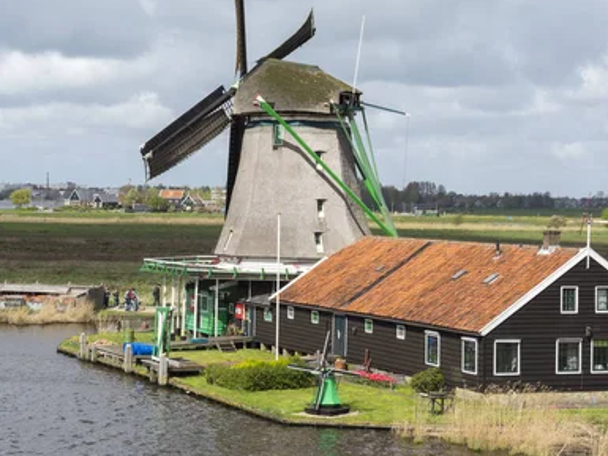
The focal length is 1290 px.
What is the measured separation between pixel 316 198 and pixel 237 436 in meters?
22.3

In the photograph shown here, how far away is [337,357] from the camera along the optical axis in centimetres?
4726

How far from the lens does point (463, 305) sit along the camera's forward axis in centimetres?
4178

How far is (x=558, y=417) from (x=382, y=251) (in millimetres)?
16343

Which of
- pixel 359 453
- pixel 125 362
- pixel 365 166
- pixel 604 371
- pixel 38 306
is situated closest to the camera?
pixel 359 453

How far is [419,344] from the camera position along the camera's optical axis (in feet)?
140

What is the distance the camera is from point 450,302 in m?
42.6

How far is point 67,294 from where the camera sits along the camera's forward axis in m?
73.4

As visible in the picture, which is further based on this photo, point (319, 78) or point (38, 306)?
point (38, 306)

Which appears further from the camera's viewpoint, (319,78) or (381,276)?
(319,78)

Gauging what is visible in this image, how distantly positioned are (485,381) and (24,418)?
47.0ft

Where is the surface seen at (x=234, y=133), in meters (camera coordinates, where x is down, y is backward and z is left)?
(-4.56, -61.99, 3.34)

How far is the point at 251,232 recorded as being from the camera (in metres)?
57.7

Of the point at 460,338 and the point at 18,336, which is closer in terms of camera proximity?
the point at 460,338

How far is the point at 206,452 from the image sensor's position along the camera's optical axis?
35.1 meters

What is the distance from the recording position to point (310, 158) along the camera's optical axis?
58014mm

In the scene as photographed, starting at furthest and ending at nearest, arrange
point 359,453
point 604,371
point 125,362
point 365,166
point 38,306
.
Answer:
point 38,306 > point 365,166 > point 125,362 > point 604,371 > point 359,453

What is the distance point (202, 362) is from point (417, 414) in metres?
14.7

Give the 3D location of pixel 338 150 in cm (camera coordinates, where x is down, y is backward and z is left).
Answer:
(-351, -5841, -157)

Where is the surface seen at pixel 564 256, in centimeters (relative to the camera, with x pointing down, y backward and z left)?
(91, -4128, -833)

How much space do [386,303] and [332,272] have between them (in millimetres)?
6949

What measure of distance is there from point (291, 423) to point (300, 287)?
46.7 ft

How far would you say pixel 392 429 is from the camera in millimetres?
36930
